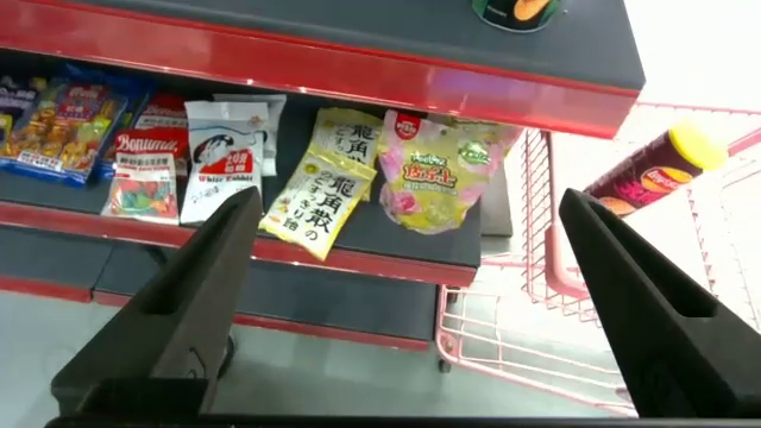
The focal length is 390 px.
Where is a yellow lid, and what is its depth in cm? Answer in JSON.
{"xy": [698, 145], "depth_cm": 43.0}
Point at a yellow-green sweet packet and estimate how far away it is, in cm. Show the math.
Position in the image: (318, 195)
Opposite edges: (289, 180), (347, 216)
Apparent size = √((347 − 289)² + (216 − 180)²) = 68 px
Physical size ≈ 12.3 cm
Distance = focal length × physical size / apparent size = 390 × 12.3 / 68 = 70.5 cm
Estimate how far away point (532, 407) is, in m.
1.064
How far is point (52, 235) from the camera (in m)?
1.040
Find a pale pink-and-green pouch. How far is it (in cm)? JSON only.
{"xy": [434, 178], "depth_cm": 58.3}
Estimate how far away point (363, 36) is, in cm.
27.8
